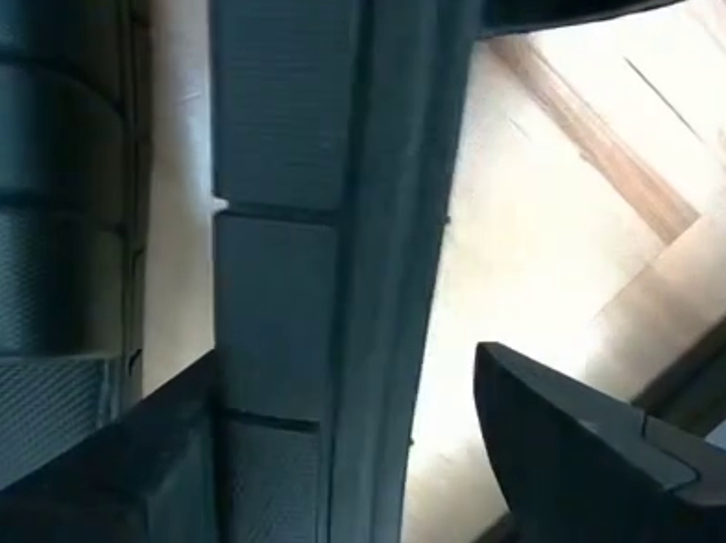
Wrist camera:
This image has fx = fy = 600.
Operator: Work out how the tool tip must move in its own frame to touch the black slide @ (346, 10). Measure in centimeters. Positive means right and up and forward.
Robot: [-0.7, +5.8, -2.7]
